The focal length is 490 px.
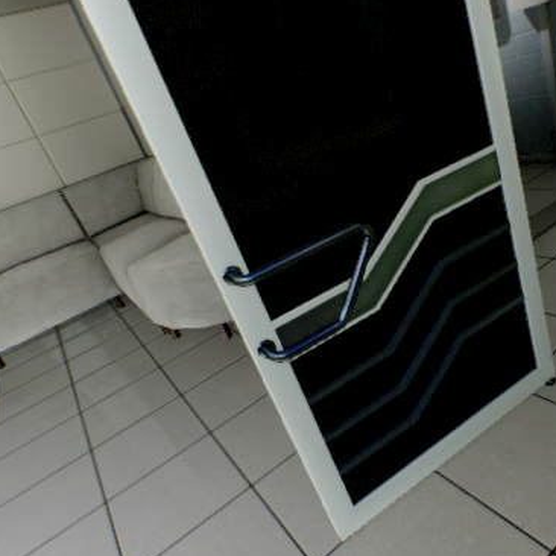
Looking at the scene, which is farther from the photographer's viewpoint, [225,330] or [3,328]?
[3,328]

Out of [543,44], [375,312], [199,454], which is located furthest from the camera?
[543,44]

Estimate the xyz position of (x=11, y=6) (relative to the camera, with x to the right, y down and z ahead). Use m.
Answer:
(-2.29, -2.40, 4.81)

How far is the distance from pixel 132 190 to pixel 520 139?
382cm

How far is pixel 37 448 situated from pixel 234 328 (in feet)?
4.17

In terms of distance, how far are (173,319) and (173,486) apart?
51.9 inches

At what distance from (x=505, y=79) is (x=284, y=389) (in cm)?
396

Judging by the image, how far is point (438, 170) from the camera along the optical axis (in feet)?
4.56

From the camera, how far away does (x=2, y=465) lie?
9.58 feet

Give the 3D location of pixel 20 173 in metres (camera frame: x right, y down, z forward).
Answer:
(-2.34, -0.97, 5.05)

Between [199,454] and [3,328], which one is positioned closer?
[199,454]

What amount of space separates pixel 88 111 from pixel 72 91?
21 cm

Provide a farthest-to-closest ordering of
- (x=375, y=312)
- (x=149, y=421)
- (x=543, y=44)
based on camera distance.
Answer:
(x=543, y=44), (x=149, y=421), (x=375, y=312)

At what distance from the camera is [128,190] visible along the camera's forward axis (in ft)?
17.2

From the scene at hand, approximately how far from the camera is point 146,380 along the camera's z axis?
3186 mm

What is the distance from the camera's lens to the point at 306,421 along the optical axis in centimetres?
138

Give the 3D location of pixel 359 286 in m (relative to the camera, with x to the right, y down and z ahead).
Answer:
(0.22, 0.02, 1.23)

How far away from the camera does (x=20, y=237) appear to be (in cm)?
490

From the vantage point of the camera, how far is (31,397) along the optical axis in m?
3.65

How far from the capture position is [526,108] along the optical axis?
400 centimetres

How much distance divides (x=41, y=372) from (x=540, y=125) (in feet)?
14.8

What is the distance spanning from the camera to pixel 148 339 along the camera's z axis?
3.81 meters

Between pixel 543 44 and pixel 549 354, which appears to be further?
pixel 543 44
